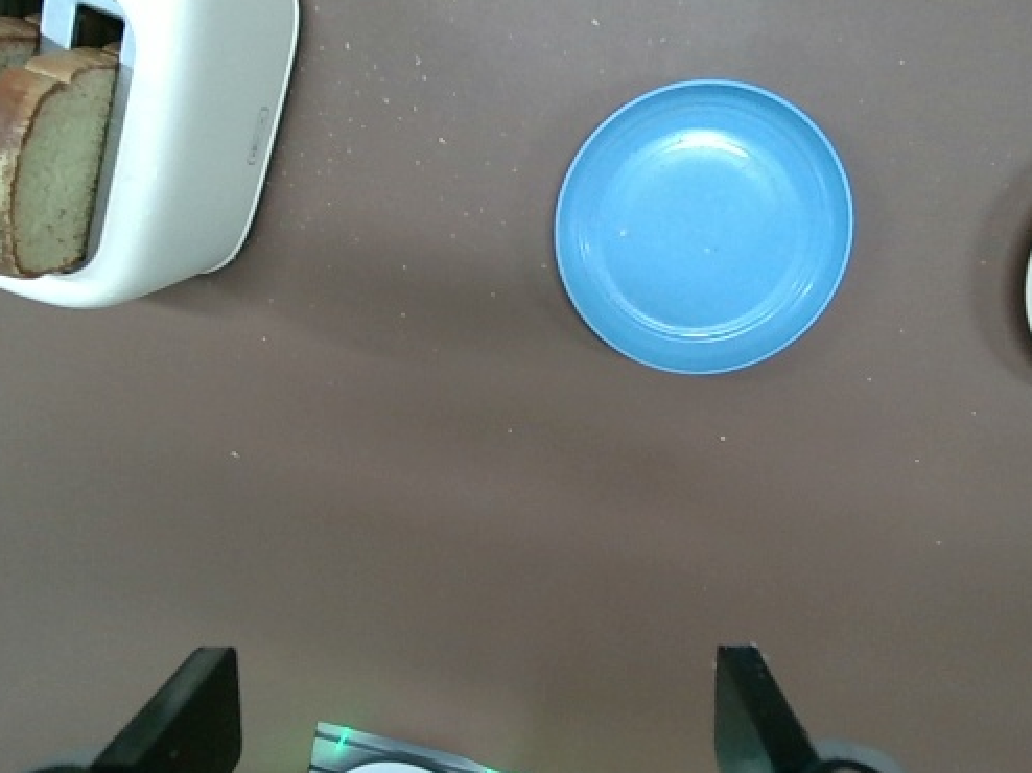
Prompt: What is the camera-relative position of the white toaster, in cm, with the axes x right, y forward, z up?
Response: (-17.4, 42.6, 14.8)

